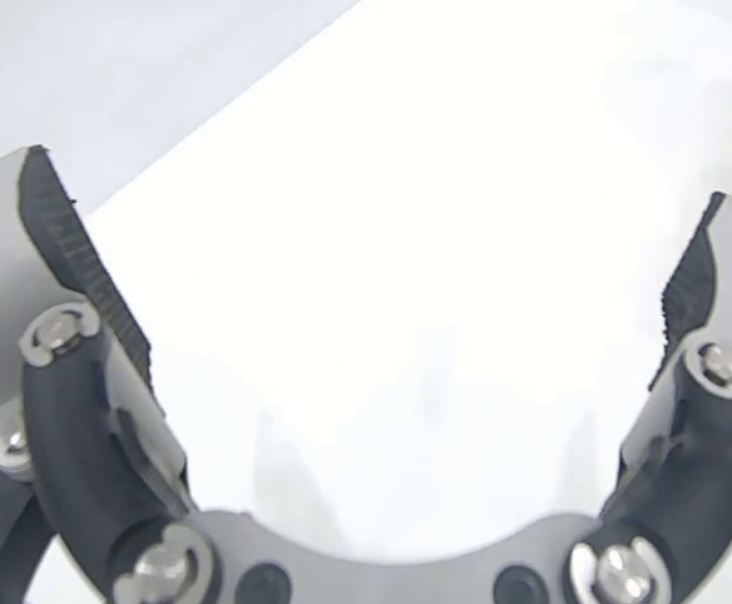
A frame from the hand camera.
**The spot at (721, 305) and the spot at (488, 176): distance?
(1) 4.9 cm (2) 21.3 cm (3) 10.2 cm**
2

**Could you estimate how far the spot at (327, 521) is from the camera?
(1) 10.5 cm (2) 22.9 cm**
2

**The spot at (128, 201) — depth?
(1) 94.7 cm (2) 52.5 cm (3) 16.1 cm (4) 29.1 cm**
4

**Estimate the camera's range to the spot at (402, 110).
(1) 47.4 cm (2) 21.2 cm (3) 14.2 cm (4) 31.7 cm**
4

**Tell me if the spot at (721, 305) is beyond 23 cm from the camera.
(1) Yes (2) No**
2

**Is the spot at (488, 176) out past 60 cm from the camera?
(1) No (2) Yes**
1

